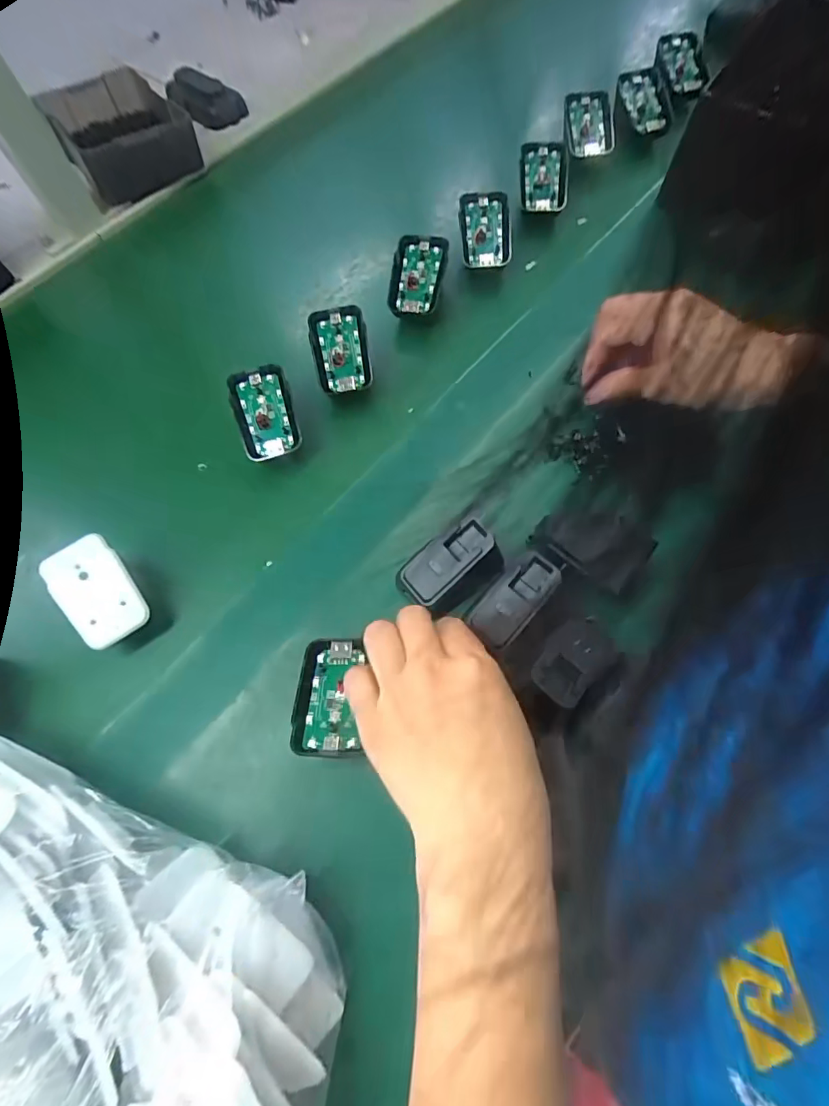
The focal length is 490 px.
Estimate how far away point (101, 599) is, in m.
0.31
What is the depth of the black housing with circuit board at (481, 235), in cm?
43.8
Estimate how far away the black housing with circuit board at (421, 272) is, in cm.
42.1
